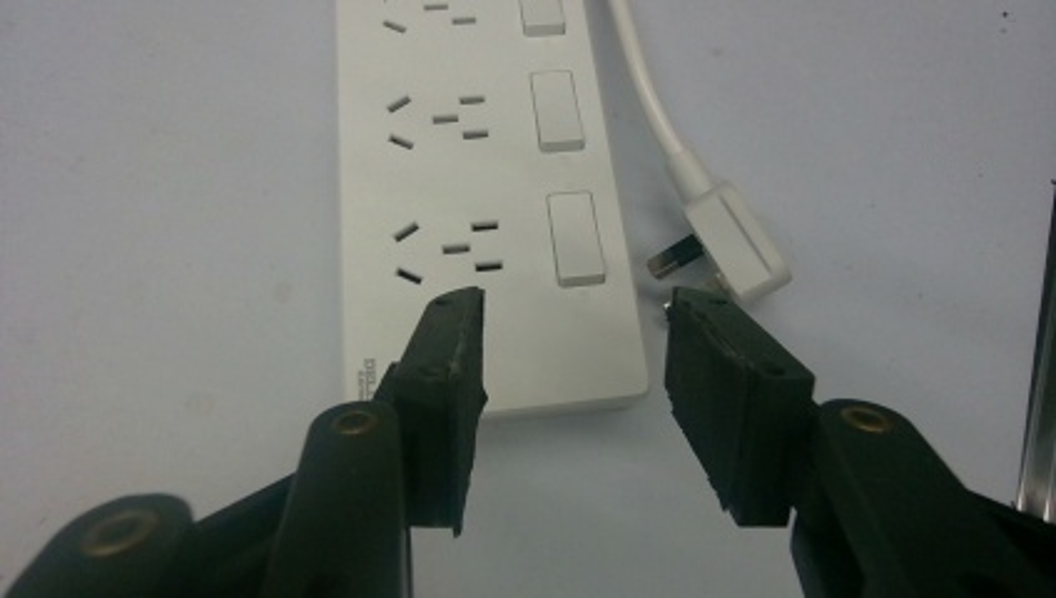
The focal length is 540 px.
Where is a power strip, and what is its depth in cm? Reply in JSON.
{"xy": [481, 203], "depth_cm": 16.5}
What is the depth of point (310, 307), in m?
0.18
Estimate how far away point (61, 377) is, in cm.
17.0
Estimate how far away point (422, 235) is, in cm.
16.1
